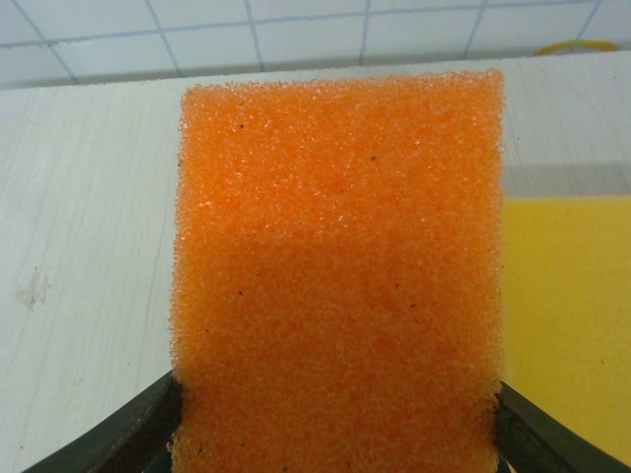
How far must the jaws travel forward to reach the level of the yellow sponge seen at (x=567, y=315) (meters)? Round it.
around 0.02 meters
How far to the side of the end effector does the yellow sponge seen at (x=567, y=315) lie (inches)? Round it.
3 inches to the right
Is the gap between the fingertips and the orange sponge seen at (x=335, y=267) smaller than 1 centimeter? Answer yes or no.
no
